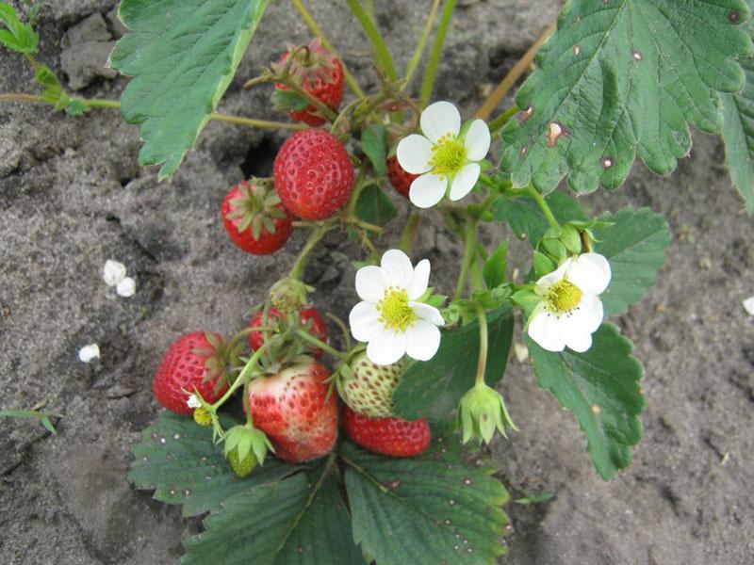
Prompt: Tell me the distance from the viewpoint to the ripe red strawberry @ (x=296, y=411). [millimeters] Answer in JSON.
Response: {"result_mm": 332}

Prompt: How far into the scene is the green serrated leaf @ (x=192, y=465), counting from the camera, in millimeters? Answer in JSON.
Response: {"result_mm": 348}

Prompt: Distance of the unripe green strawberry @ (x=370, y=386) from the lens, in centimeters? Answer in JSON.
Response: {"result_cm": 32.9}

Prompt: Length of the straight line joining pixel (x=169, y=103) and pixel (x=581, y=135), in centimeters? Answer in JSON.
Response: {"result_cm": 10.7}

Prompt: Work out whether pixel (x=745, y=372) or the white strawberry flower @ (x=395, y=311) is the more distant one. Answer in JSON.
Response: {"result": "pixel (x=745, y=372)"}

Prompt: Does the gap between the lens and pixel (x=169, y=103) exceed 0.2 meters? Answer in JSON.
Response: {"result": true}

